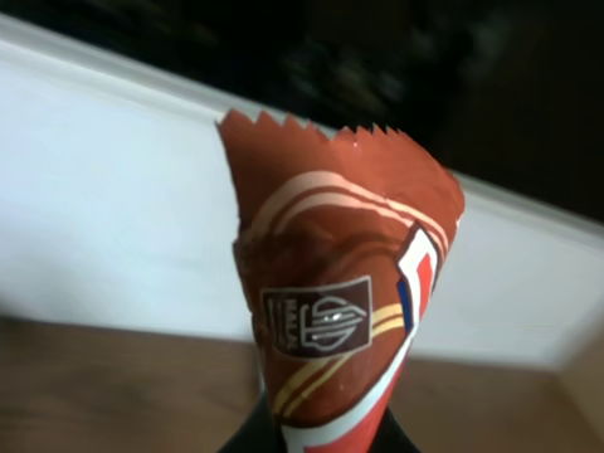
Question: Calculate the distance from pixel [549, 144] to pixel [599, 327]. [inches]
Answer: 18.4 inches.

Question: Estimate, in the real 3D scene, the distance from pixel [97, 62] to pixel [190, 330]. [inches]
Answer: 16.4 inches.

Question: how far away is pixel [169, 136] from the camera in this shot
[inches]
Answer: 18.3 inches.

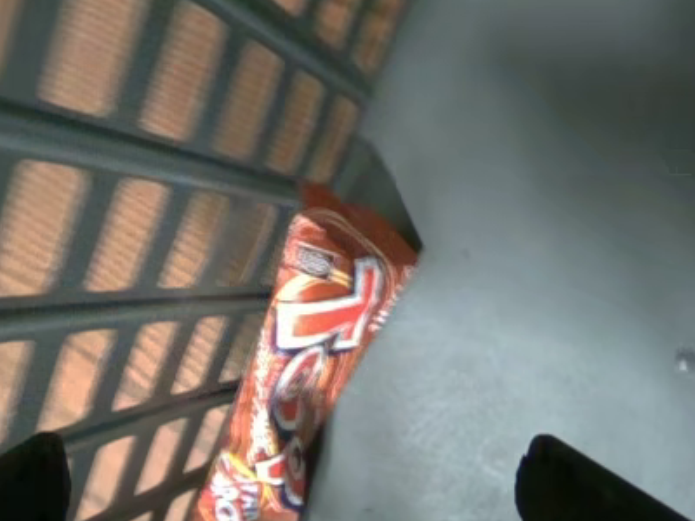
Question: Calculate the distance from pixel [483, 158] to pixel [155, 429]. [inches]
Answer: 5.2 inches.

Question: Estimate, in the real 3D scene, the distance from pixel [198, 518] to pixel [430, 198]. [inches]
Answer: 5.3 inches.

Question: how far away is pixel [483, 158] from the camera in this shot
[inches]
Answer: 7.3 inches.

